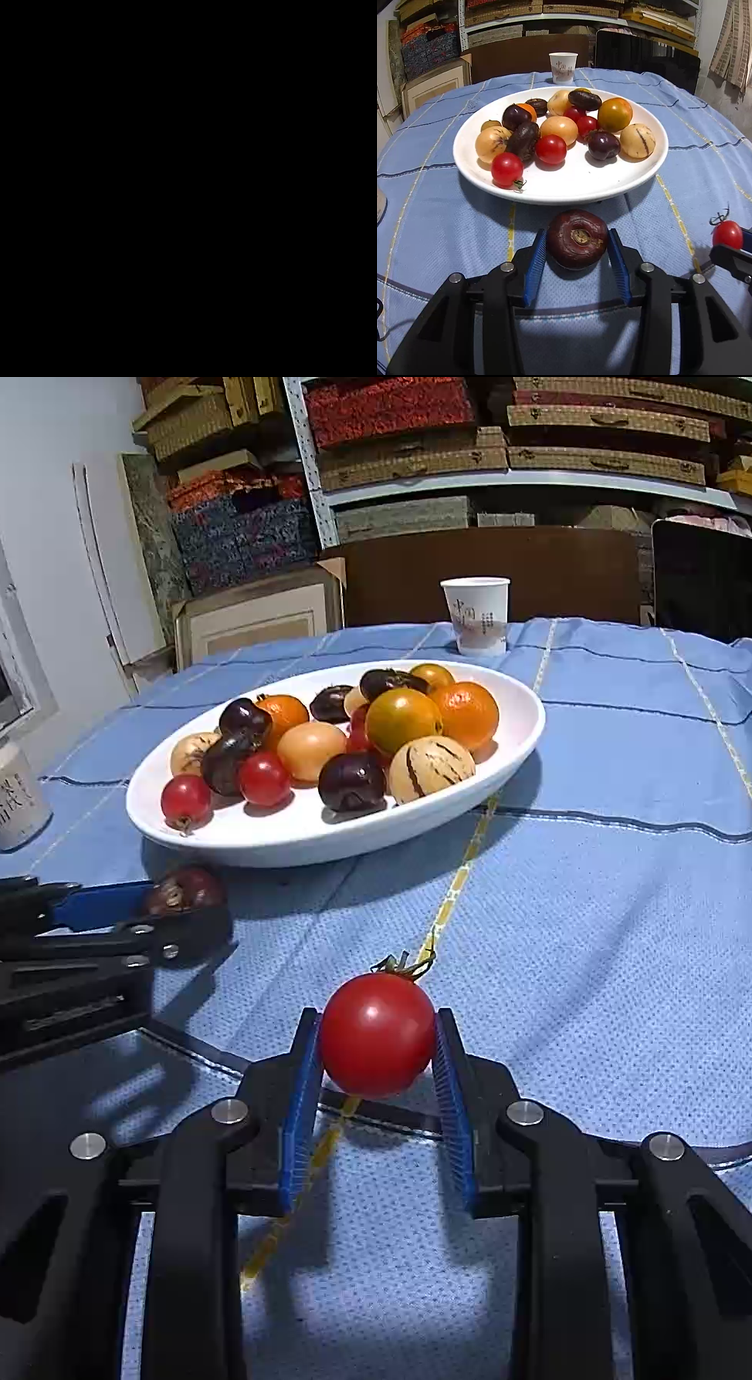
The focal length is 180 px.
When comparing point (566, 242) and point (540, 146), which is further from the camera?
point (540, 146)

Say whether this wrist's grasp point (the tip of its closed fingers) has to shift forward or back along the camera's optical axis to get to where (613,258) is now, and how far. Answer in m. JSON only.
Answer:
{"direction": "back", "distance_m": 0.032}

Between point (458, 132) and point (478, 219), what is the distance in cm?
11.4

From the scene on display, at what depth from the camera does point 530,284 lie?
73 mm

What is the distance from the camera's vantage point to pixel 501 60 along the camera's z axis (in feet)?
3.020

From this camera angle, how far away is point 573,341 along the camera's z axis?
8.5cm

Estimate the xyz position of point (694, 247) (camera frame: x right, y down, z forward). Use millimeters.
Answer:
(119, 55, 125)

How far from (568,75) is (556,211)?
0.385m

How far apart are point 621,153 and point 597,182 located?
0.181ft

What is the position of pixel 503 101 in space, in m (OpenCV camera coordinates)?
(-0.100, -0.138, 0.251)

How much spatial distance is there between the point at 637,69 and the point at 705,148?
8.781ft

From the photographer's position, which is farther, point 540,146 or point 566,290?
point 540,146

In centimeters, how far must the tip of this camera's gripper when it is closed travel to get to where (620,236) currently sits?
3.9

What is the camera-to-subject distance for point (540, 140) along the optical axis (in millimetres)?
168

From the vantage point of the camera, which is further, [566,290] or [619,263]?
[566,290]

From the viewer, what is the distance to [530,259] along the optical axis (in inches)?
3.43

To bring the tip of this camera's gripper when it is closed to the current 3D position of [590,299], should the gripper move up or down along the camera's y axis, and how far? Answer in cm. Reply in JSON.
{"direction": "down", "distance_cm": 4.1}

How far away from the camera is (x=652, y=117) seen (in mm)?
207

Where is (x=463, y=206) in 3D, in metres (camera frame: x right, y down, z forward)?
(-0.103, 0.018, 0.158)

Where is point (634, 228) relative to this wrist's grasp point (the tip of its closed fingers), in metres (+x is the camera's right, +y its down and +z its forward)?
(0.051, -0.002, 0.012)

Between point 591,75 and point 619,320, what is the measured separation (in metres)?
0.566

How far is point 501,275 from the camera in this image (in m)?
0.072

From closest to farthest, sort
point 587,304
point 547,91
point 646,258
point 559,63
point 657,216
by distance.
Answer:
point 587,304, point 646,258, point 657,216, point 547,91, point 559,63

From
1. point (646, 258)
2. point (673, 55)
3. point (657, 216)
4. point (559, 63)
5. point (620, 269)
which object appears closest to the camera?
point (620, 269)

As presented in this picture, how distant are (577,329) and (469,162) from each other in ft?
0.571

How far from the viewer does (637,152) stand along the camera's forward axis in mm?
172

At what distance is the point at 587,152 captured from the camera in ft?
0.639
